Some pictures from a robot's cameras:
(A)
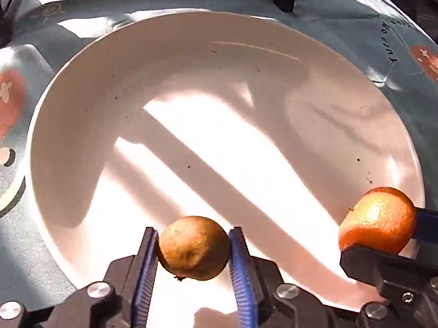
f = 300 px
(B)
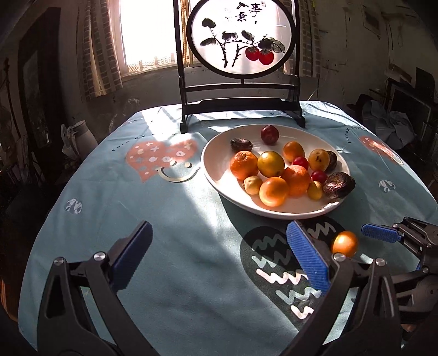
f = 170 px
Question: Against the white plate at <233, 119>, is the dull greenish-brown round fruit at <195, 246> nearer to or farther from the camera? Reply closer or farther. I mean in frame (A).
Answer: closer

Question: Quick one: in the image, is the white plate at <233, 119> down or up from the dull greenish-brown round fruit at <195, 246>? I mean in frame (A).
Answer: up

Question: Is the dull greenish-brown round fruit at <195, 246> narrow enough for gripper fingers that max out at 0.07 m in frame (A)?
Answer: Yes

